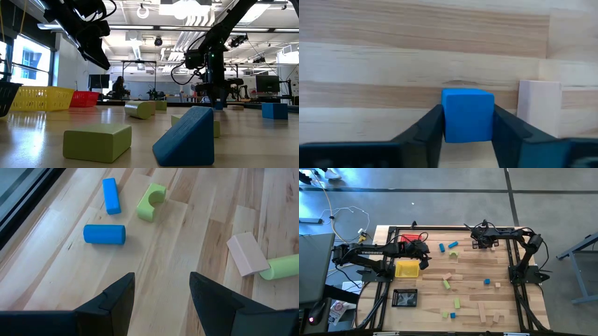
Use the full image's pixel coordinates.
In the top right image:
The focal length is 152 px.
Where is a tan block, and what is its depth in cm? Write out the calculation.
Pixel: (539, 107)
Endpoints: (517, 107), (560, 109)
Size in pixels = √((560 − 517)² + (109 − 107)²) = 43 px
True size ≈ 3.6 cm
Distance = focal length × true size / size in pixels = 152 × 3.6 / 43 = 12.7 cm
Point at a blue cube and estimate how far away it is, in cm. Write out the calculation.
Pixel: (467, 114)
Endpoints: (444, 115), (492, 115)
Size in pixels = 492 − 444 = 48 px
True size ≈ 2.9 cm
Distance = focal length × true size / size in pixels = 152 × 2.9 / 48 = 9.2 cm
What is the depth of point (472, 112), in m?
0.092
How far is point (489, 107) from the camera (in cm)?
9.3
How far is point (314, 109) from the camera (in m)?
0.106
